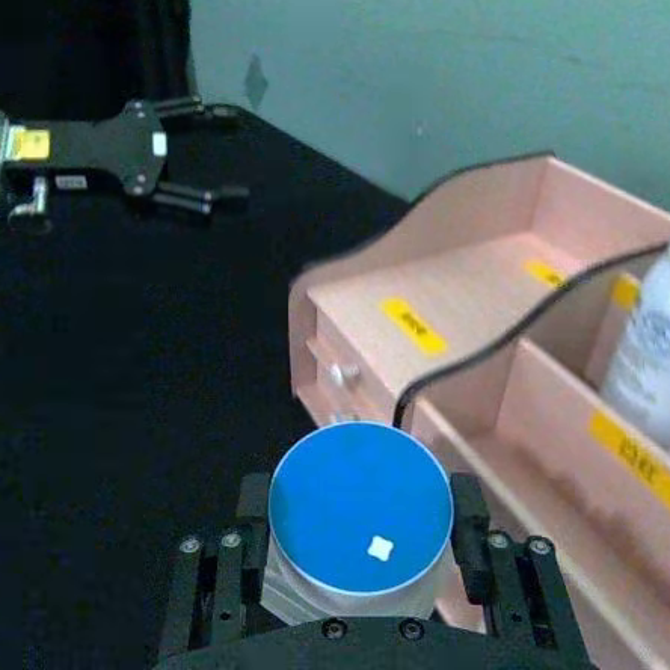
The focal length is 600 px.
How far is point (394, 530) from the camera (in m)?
0.147
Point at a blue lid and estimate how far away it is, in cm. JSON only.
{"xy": [361, 510], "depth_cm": 15.0}
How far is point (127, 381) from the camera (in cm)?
40.5
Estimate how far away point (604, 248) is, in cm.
35.9
